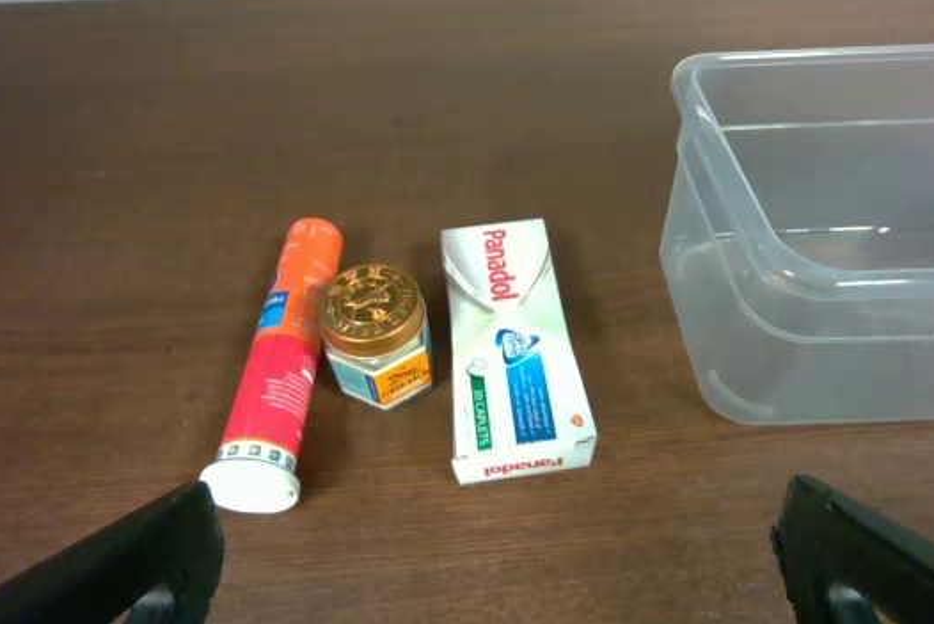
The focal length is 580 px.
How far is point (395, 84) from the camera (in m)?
0.425
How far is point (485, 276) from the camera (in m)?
0.253
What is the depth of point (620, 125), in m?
0.387
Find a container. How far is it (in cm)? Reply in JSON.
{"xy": [867, 242], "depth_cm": 30.9}
